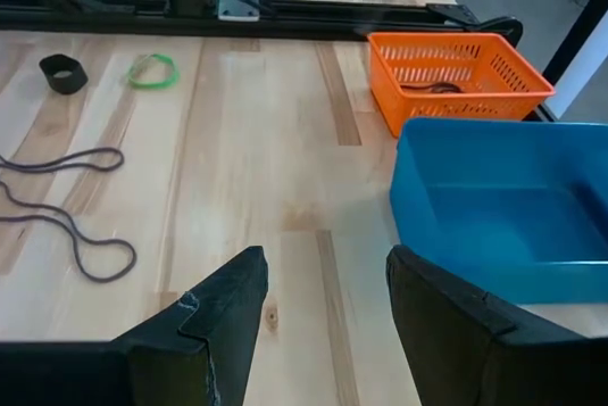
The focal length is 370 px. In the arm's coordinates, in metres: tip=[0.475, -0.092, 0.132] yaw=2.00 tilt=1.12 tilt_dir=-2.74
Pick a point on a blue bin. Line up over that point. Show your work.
Blue bin: at (527, 198)
Where the gripper would land: (297, 399)
Error right in the image ≈ 0.198 m
Error up in the image ≈ 0.161 m
Image right, in the arm's axes = (cos(yaw), sin(yaw)) = (cos(2.00), sin(2.00)) = (-0.416, 0.909)
Image up, in the arm's axes = (-sin(yaw), cos(yaw)) = (-0.909, -0.416)
Move = error right · image right + error up · image up = 0.198 · (-0.416, 0.909) + 0.161 · (-0.909, -0.416) = (-0.229, 0.113) m
Target = tip + move = (0.475, -0.092) + (-0.229, 0.113) = (0.246, 0.021) m
Distance to move = √((-0.229)² + 0.113²) = 0.255 m
Lined up already (within 0.02 m)? 0.255 ≥ 0.02, so no
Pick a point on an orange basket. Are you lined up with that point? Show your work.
Orange basket: at (472, 60)
Where the gripper would land: (297, 399)
Error right in the image ≈ 0.190 m
Error up in the image ≈ 0.338 m
Image right, in the arm's axes = (cos(yaw), sin(yaw)) = (cos(2.00), sin(2.00)) = (-0.416, 0.909)
Image up, in the arm's axes = (-sin(yaw), cos(yaw)) = (-0.909, -0.416)
Move = error right · image right + error up · image up = 0.190 · (-0.416, 0.909) + 0.338 · (-0.909, -0.416) = (-0.386, 0.032) m
Target = tip + move = (0.475, -0.092) + (-0.386, 0.032) = (0.089, -0.060) m
Distance to move = √((-0.386)² + 0.032²) = 0.387 m
Lined up (within 0.02 m)? 0.387 ≥ 0.02, so no
